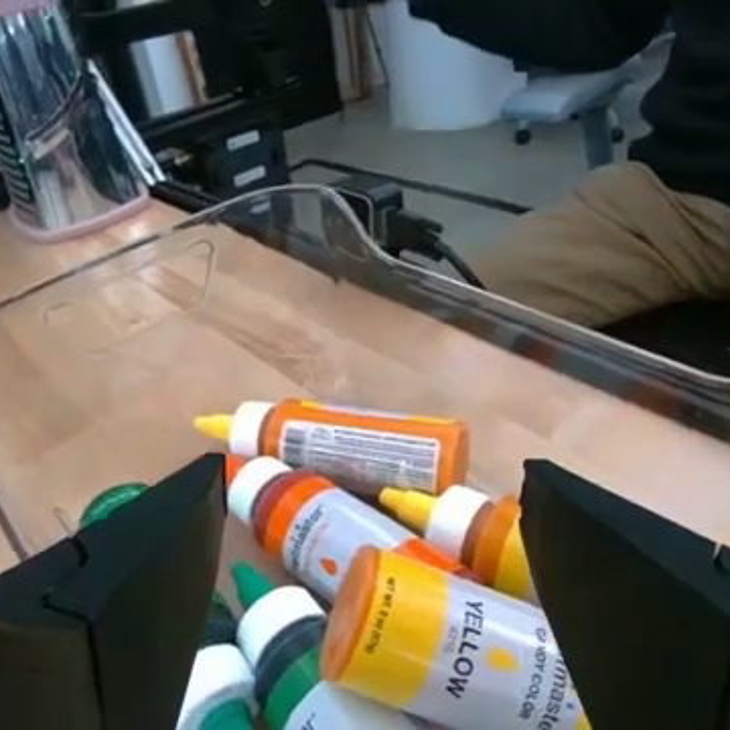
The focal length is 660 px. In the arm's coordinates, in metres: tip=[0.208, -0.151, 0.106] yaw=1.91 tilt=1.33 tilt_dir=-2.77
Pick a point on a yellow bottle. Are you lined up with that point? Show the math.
Yellow bottle: pixel (467, 524)
Going straight down, the gripper lands: below the picture
Offset right in the picture ≈ 0.030 m
Offset up in the picture ≈ 0.082 m
Picture right, in the arm's axes = (cos(yaw), sin(yaw)) = (cos(1.91), sin(1.91)) = (-0.333, 0.943)
Picture up, in the arm's axes = (-sin(yaw), cos(yaw)) = (-0.943, -0.333)
Move = offset right × picture right + offset up × picture up = 0.030 × (-0.333, 0.943) + 0.082 × (-0.943, -0.333) = (-0.087, 0.001) m
New position = tip + move = (0.208, -0.151) + (-0.087, 0.001) = (0.121, -0.150) m
Length of the move = √((-0.087)² + 0.001²) = 0.087 m
Lined up (within 0.02 m)? 0.087 ≥ 0.02, so no
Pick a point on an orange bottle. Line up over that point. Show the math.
Orange bottle: pixel (376, 449)
Going straight down, the gripper lands: below the picture
Offset right in the picture ≈ 0.001 m
Offset up in the picture ≈ 0.121 m
Picture right, in the arm's axes = (cos(yaw), sin(yaw)) = (cos(1.91), sin(1.91)) = (-0.333, 0.943)
Picture up, in the arm's axes = (-sin(yaw), cos(yaw)) = (-0.943, -0.333)
Move = offset right × picture right + offset up × picture up = 0.001 × (-0.333, 0.943) + 0.121 × (-0.943, -0.333) = (-0.114, -0.039) m
New position = tip + move = (0.208, -0.151) + (-0.114, -0.039) = (0.094, -0.190) m
Length of the move = √((-0.114)² + (-0.039)²) = 0.120 m
Lined up to begin with (within 0.02 m)? 0.120 ≥ 0.02, so no
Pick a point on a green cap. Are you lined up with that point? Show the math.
Green cap: pixel (254, 585)
Going straight down, the gripper lands: below the picture
Offset right in the picture ≈ -0.048 m
Offset up in the picture ≈ 0.076 m
Picture right, in the arm's axes = (cos(yaw), sin(yaw)) = (cos(1.91), sin(1.91)) = (-0.333, 0.943)
Picture up, in the arm's axes = (-sin(yaw), cos(yaw)) = (-0.943, -0.333)
Move = offset right × picture right + offset up × picture up = -0.048 × (-0.333, 0.943) + 0.076 × (-0.943, -0.333) = (-0.056, -0.071) m
New position = tip + move = (0.208, -0.151) + (-0.056, -0.071) = (0.152, -0.222) m
Length of the move = √((-0.056)² + (-0.071)²) = 0.090 m
Lined up (within 0.02 m)? 0.090 ≥ 0.02, so no
